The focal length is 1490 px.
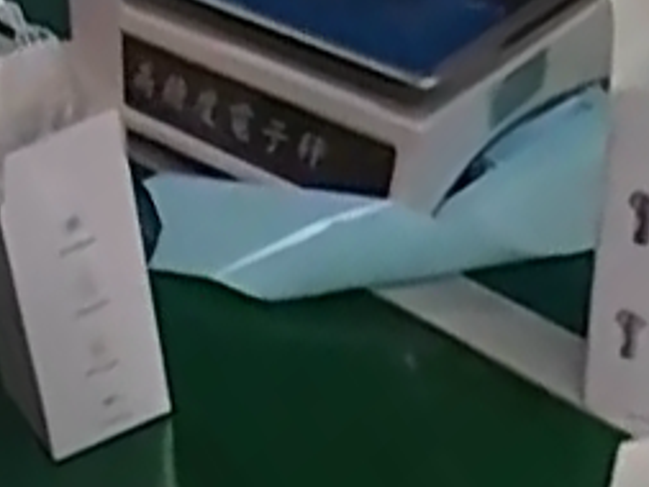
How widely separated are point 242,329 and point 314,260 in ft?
0.208

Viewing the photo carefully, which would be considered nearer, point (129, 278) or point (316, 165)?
point (129, 278)

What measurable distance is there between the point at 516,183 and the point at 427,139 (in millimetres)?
85

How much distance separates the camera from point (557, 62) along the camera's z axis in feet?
2.999

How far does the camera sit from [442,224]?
875 mm

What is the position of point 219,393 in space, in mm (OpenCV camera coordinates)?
(-64, 91, 899)

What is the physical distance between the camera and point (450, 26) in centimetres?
88.8

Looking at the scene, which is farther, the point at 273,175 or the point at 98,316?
the point at 273,175

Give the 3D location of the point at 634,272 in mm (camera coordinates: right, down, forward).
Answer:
(146, 14, 719)

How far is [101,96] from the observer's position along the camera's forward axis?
2.251 feet

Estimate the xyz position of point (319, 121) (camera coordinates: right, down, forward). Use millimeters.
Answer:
(-3, -70, 865)

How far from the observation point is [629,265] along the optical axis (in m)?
0.717

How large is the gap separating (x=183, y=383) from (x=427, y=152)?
0.660 ft

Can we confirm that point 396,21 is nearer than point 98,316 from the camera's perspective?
No

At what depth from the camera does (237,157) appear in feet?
3.025

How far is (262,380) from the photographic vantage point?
901mm

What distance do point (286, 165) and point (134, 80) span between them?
12.2 centimetres

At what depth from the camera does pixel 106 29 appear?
0.682m

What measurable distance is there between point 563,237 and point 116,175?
325mm

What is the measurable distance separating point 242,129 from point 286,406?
0.172 m

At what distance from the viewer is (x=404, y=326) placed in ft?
2.958
